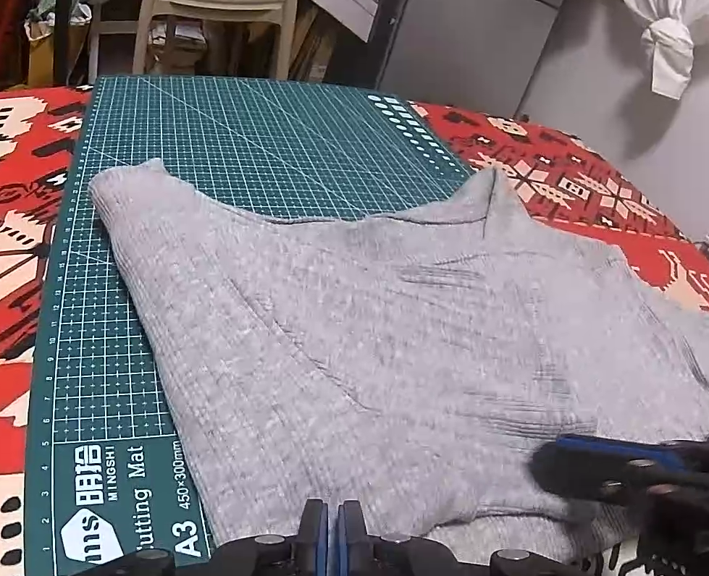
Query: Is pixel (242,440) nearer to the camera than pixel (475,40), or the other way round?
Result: Pixel (242,440) is closer to the camera.
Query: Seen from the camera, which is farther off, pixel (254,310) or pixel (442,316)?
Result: Pixel (442,316) is the farther one.
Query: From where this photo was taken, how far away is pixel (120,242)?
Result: Somewhere near 22.6 centimetres.
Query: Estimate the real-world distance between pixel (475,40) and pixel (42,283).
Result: Straight line: 162.4 centimetres.
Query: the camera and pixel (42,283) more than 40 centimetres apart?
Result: No.
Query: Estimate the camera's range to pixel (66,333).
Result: Approximately 20.2 centimetres.
